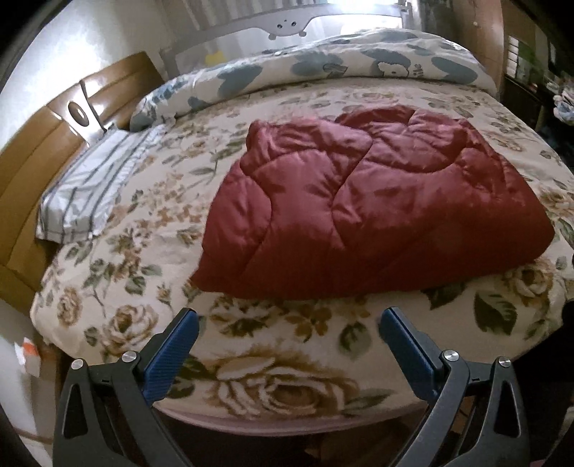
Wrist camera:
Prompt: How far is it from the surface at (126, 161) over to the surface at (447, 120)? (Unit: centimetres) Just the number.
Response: 99.7

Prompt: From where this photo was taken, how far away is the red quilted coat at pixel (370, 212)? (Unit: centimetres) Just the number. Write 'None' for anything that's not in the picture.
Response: 20.6

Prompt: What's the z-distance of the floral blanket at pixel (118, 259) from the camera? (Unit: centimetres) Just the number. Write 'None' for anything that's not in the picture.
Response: 39.5

